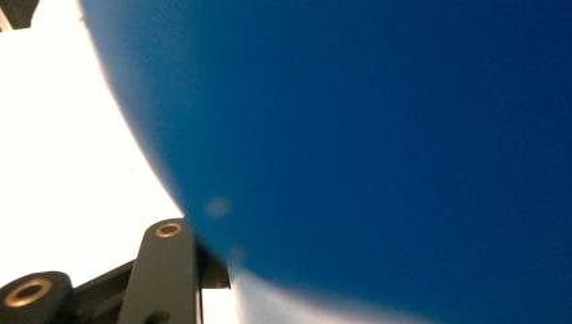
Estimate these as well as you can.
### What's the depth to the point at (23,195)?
Around 0.256 metres.

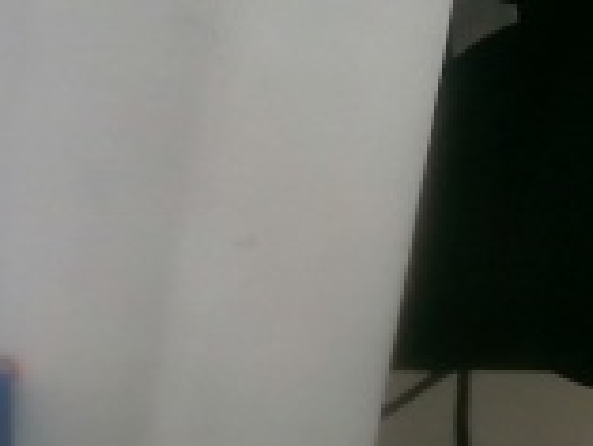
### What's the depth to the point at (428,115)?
Around 0.307 metres.

